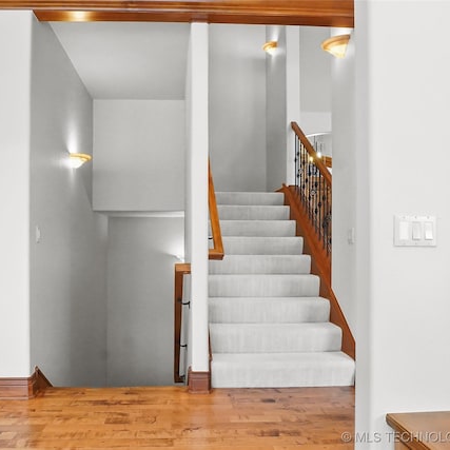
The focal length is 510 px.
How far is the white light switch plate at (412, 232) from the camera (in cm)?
177.7
